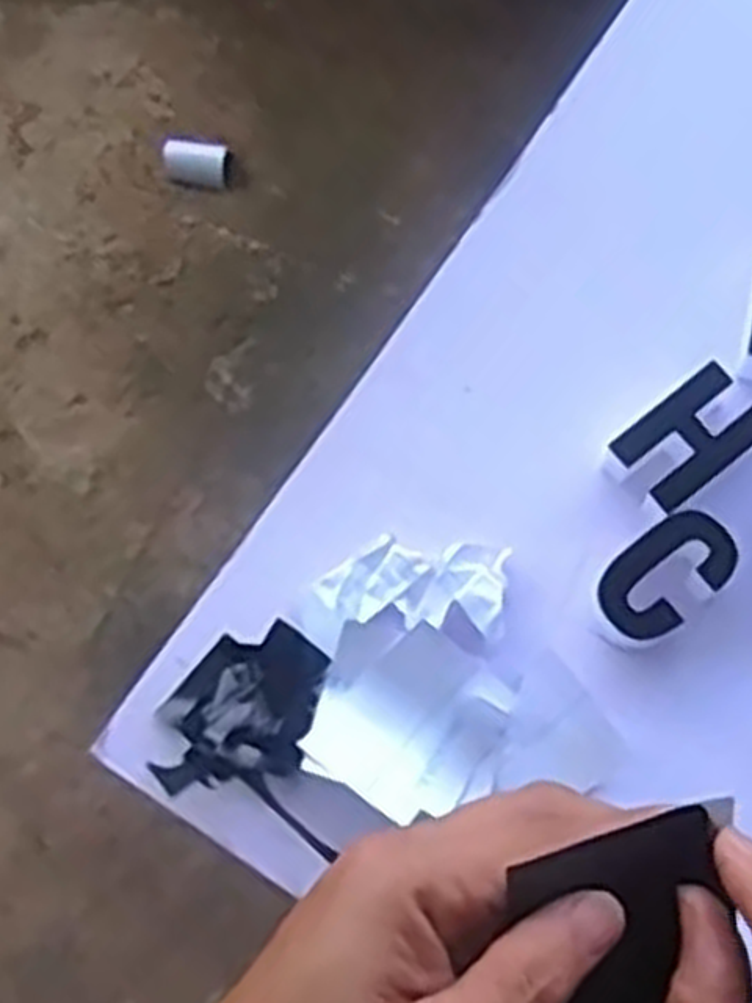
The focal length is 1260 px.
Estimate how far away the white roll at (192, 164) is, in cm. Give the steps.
Endpoints: (161, 159), (228, 168)
Real span: about 8.5 cm
Apparent span = sqrt((228 - 161)^2 + (168 - 159)^2) = 68 px
Distance from the camera = focal length * real span / apparent span = 1260 * 8.5 / 68 = 157.5 cm
